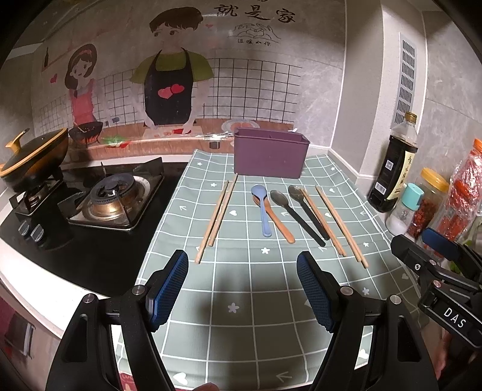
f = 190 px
Give your best guess for how wide the purple utensil holder is. -> roughly 17.9 cm
Guess how far the blue spoon at column 258, row 190 is from the lens. -> roughly 39.0 cm
Report the depth value at the purple utensil holder. -> roughly 43.2 cm
